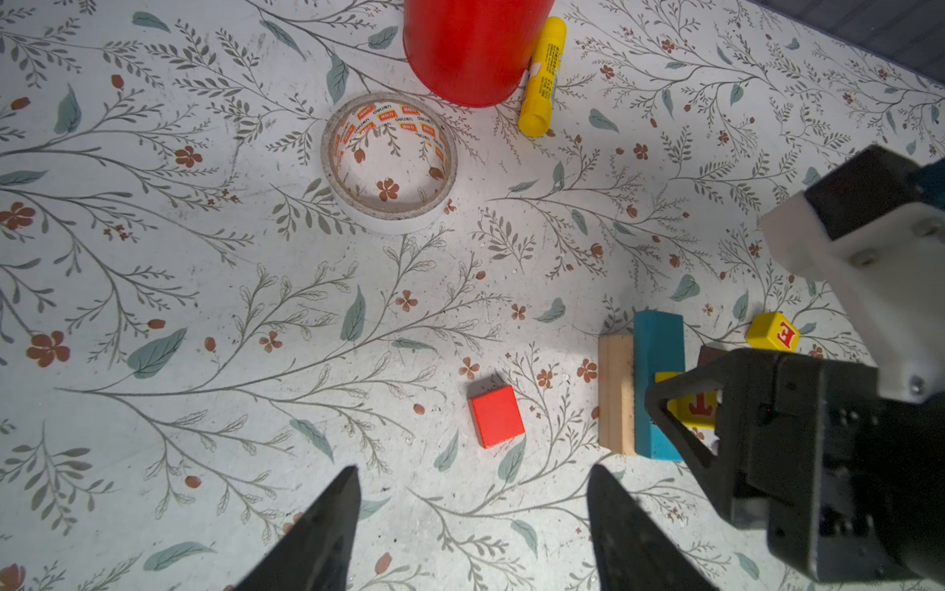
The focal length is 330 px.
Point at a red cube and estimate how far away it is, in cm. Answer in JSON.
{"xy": [496, 417], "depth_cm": 21.8}
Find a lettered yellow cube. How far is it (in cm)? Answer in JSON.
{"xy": [772, 333], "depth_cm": 28.1}
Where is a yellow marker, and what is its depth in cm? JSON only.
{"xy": [546, 58], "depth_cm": 27.4}
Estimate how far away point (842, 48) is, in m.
0.42
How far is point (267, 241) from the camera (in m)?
0.22
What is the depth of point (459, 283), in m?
0.24
